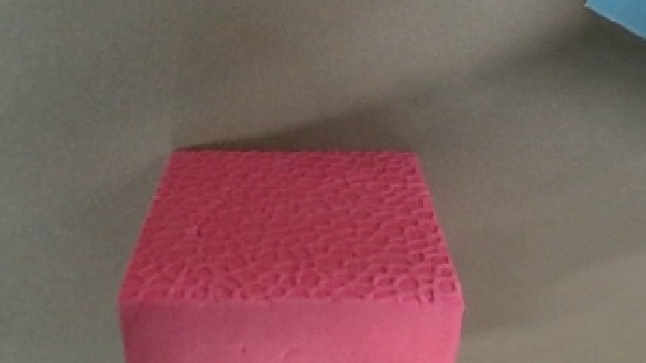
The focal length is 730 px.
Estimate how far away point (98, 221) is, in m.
0.180
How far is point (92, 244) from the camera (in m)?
0.183
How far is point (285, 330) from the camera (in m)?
0.125
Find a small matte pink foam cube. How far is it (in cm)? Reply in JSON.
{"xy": [291, 300], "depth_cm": 12.3}
